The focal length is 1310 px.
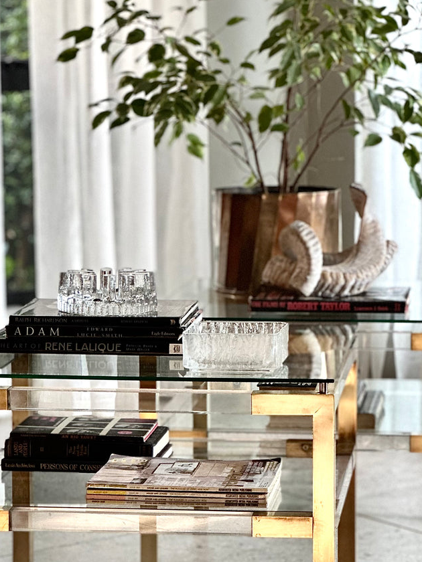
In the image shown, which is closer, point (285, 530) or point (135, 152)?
point (285, 530)

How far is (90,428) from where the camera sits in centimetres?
218

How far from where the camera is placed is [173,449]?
2.30 metres

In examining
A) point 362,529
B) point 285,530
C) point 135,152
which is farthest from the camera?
point 135,152

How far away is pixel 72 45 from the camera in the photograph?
13.4 ft

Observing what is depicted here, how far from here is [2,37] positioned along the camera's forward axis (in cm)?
499

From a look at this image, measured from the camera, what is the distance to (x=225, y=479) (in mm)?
2025

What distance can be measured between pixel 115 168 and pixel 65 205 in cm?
19

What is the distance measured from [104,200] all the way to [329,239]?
1356 mm

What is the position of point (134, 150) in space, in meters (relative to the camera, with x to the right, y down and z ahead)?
(-0.24, -0.40, 4.04)

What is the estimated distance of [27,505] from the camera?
201 centimetres

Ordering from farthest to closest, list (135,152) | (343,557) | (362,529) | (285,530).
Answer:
(135,152)
(362,529)
(343,557)
(285,530)

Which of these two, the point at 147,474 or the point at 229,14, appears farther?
the point at 229,14

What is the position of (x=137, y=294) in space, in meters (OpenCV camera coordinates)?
(-0.12, 0.02, 2.15)

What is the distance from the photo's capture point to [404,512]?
312 cm

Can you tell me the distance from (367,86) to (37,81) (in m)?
1.05

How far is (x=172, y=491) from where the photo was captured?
197 centimetres

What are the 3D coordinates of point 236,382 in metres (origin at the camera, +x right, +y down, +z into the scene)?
(0.04, 0.15, 1.91)

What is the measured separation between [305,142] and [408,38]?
0.53 m

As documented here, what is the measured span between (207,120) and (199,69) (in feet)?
4.48

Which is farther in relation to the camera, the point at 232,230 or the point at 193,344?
the point at 232,230

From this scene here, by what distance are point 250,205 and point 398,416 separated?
544 millimetres

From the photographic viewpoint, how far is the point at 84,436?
7.01 feet
